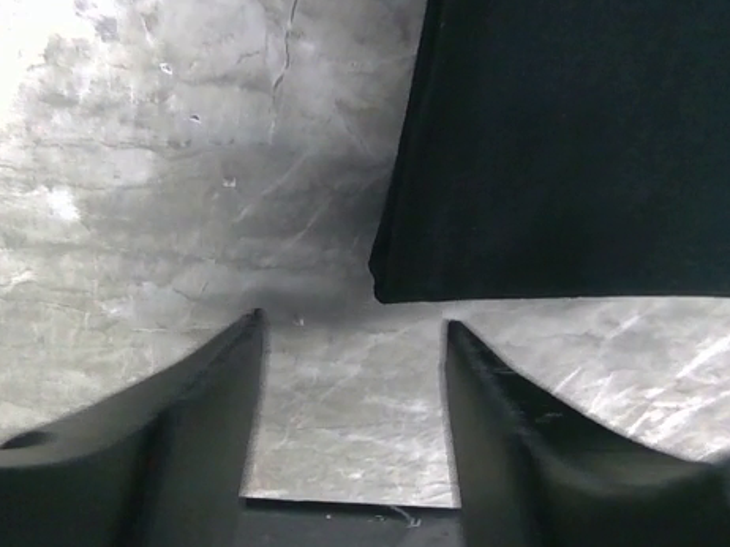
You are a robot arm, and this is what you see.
With respect to the fingers, the black cloth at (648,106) is located on the right.
The forward offset of the black cloth from the gripper's fingertips along the gripper's pointing direction is 27 mm.
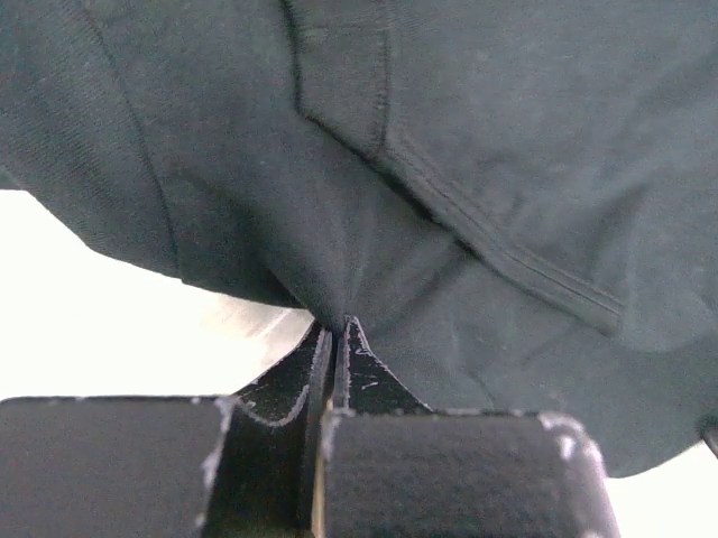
With respect to the fingers, the black cloth at (477,178) is located on the right.
The forward offset of the black cloth at (477,178) from the gripper's fingertips along the gripper's pointing direction is 51 mm.
